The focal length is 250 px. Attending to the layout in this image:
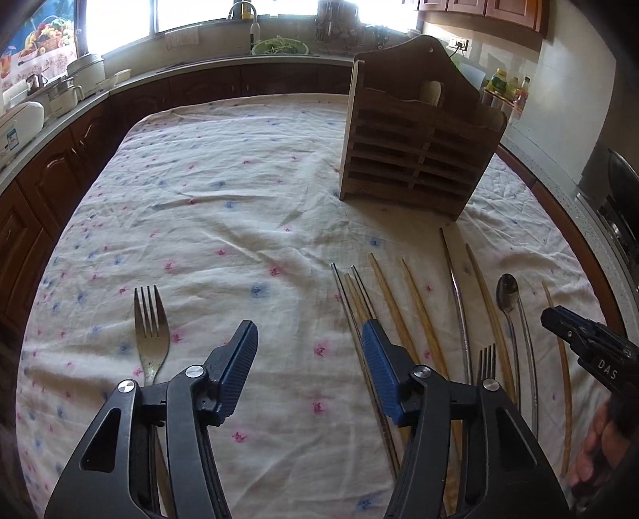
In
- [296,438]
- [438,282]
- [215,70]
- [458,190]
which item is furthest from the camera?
[215,70]

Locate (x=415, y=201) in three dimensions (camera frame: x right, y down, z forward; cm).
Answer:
(11.3, -6.3, 23.5)

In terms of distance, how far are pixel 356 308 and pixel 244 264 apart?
0.291 feet

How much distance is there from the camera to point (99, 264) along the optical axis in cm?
17.0

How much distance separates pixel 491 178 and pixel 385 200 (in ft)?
0.897

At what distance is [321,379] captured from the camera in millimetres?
137

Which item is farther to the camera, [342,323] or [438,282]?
[438,282]

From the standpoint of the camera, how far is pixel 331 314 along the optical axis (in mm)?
164

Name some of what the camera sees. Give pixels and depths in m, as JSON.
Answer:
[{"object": "wooden utensil holder", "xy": [419, 152], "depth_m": 0.189}, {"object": "spoon", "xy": [508, 296], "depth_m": 0.171}, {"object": "fork", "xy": [488, 359], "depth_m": 0.132}]

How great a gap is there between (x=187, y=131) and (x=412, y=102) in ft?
1.160

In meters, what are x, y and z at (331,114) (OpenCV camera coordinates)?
(0.044, -0.266, 0.388)

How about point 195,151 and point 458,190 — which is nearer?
point 458,190

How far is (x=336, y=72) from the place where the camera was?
2.944ft

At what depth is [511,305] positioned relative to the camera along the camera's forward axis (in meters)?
0.172

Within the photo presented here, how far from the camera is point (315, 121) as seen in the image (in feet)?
1.207

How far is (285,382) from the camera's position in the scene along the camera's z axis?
13.4 cm

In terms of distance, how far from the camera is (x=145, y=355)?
0.432ft

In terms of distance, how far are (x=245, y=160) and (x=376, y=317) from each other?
23.2 centimetres
